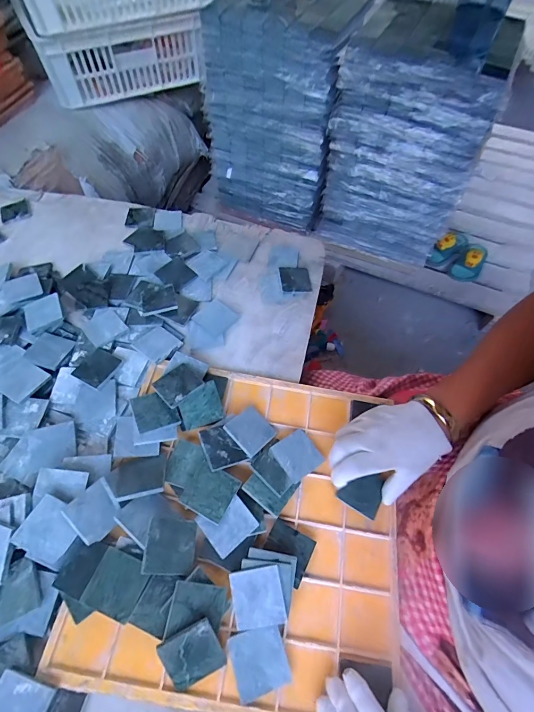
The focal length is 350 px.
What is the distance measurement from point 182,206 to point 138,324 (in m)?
0.88

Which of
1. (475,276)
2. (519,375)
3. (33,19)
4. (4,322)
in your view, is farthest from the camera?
(475,276)

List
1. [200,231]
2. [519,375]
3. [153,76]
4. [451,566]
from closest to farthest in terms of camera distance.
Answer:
[451,566]
[519,375]
[200,231]
[153,76]

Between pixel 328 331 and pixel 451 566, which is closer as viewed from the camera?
pixel 451 566

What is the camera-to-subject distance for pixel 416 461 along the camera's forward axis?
0.36 meters

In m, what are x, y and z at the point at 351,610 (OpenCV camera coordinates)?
(0.086, 0.258, 0.360)

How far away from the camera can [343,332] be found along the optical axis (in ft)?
3.71

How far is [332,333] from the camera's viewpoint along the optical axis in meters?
1.11

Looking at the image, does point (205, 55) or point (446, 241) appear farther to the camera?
point (446, 241)

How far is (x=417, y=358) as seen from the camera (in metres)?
1.10

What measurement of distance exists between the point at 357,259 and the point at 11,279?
1.01 metres

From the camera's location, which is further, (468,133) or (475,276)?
(475,276)

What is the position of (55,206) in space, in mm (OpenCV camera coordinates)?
(-387, -274, 648)

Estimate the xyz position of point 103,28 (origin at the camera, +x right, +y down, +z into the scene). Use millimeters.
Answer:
(-359, -721, 781)

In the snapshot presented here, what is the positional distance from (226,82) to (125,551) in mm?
1038

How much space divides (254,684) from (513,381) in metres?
0.40

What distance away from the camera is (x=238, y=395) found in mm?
457

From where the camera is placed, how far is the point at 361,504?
0.39m

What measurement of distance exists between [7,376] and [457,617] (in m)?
0.55

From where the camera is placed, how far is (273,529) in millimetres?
380

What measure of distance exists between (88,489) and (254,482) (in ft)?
0.57

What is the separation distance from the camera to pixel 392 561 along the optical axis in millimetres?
380

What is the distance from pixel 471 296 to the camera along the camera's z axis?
1149mm
